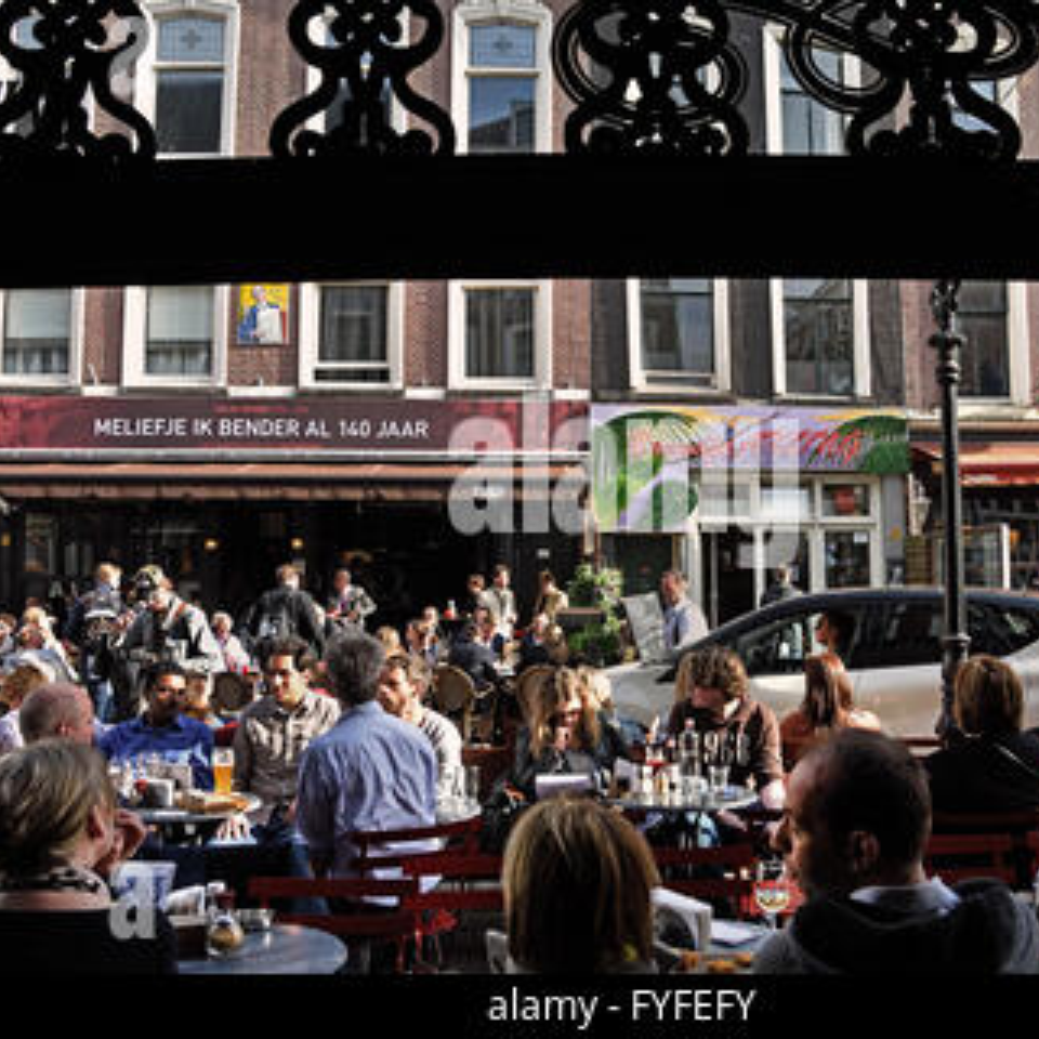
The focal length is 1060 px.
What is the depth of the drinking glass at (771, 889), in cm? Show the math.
Opposite edges: (774, 860), (774, 926)
Real span ~ 20.7 cm
Span in the image = 926 - 860 = 66 px
Depth = focal length * real span / span in the image = 1060 * 20.7 / 66 = 332.5 cm
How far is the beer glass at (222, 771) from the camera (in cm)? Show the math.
Opposite edges: (223, 747), (223, 794)
Real span ~ 24.2 cm
Span in the image = 794 - 747 = 47 px
Depth = focal length * real span / span in the image = 1060 * 24.2 / 47 = 545.8 cm
